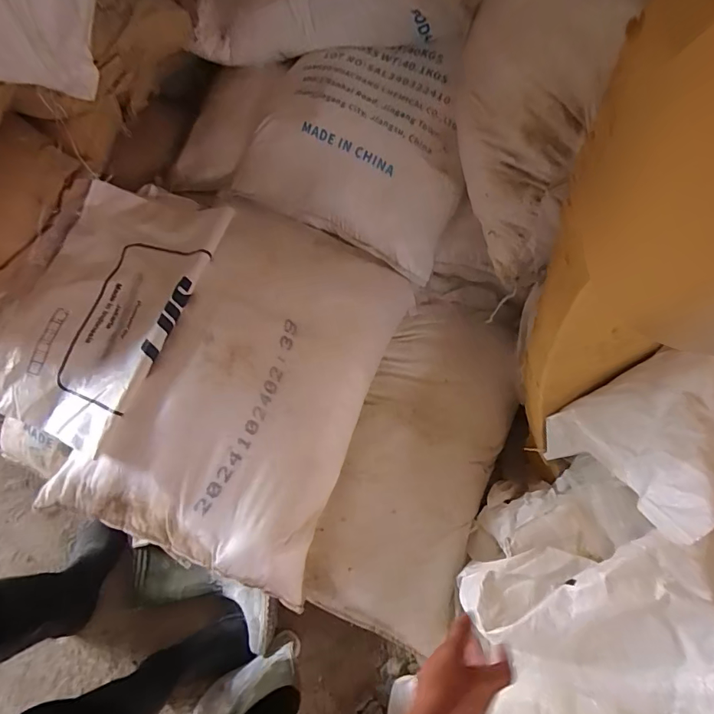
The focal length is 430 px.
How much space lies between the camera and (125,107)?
1077 mm

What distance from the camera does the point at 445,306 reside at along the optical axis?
103.7 centimetres

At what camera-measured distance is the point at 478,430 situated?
0.991 m

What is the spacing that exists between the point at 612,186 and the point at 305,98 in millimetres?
719

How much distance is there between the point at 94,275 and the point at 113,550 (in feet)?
2.122

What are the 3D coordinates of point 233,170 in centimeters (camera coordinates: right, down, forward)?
(-31.4, -47.4, 108.8)

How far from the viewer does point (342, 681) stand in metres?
1.011

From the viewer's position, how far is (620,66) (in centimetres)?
37.9

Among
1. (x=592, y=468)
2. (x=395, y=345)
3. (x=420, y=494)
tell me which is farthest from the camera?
(x=395, y=345)

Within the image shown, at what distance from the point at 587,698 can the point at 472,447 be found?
46.1 cm

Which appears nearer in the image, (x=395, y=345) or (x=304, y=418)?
(x=304, y=418)

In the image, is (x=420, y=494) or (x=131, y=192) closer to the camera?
(x=420, y=494)

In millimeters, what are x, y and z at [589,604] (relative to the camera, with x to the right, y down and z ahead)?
(349, 371, 643)

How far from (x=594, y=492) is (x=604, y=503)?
0.080 feet

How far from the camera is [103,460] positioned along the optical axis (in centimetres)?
79.3

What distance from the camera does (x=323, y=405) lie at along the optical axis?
86.3 centimetres

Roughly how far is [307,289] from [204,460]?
392 mm

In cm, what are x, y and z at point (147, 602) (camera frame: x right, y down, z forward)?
(-49.2, 57.6, 100.4)

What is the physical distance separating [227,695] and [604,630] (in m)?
0.792

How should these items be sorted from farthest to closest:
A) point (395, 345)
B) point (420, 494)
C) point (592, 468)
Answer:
point (395, 345) > point (420, 494) > point (592, 468)

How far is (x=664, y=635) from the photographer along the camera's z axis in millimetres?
610

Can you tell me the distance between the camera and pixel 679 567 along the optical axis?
0.620m

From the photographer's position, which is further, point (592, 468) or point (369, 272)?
point (369, 272)
